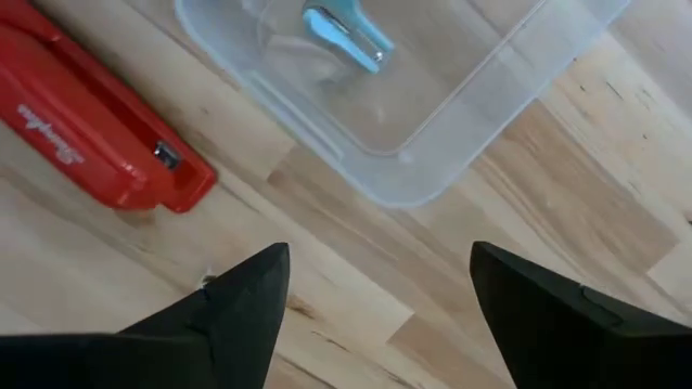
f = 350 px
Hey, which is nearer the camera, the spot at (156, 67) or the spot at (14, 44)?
That would be the spot at (14, 44).

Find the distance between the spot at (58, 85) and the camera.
Approximately 17.3 cm.

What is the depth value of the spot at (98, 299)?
I'd estimate 25.2 cm.

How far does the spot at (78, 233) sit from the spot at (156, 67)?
It's about 12.7 cm.

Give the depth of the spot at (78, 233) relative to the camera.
It's roughly 24.1 cm from the lens.

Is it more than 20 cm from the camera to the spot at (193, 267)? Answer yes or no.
yes

